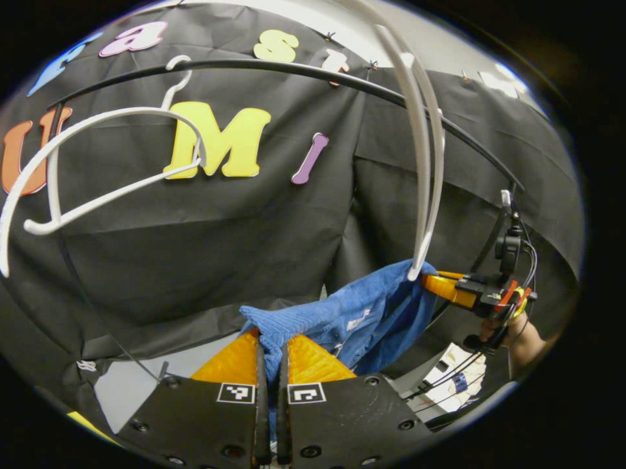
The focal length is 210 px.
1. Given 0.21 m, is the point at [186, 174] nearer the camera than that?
No.
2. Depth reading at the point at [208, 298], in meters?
0.784 m.
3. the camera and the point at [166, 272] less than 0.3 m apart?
No.
